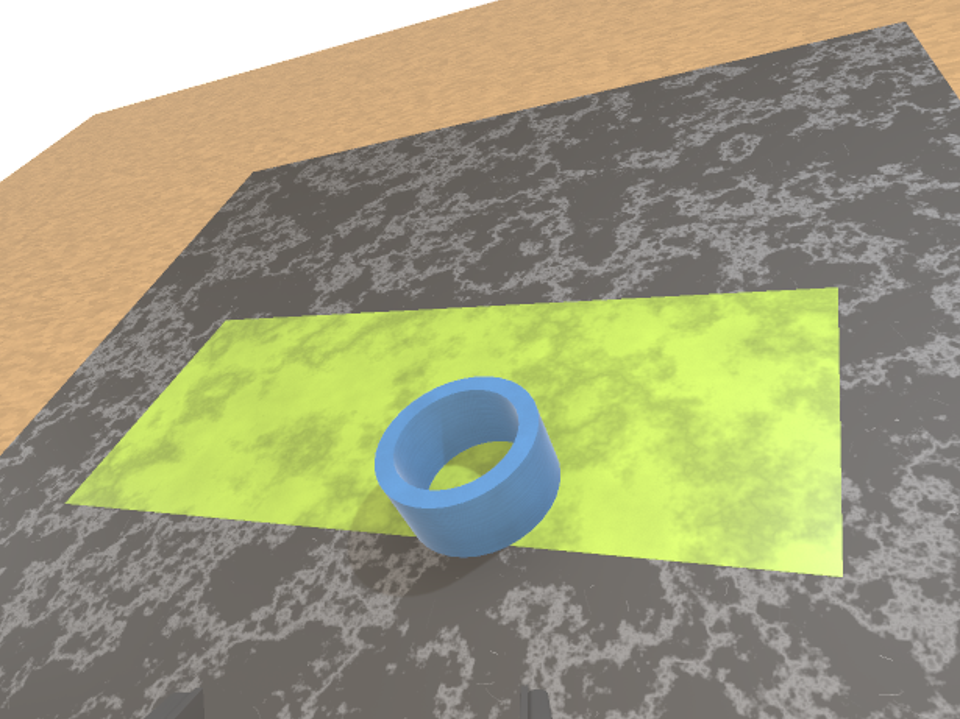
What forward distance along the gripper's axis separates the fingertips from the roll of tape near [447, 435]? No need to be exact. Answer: The roll of tape near [447, 435]: 33 centimetres.
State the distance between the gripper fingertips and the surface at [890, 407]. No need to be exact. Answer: Distance is 36 centimetres.
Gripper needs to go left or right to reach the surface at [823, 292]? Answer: That's right.
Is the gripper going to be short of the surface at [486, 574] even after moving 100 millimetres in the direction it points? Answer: Yes
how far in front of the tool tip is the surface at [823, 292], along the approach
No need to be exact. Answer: Looks like 36 centimetres.
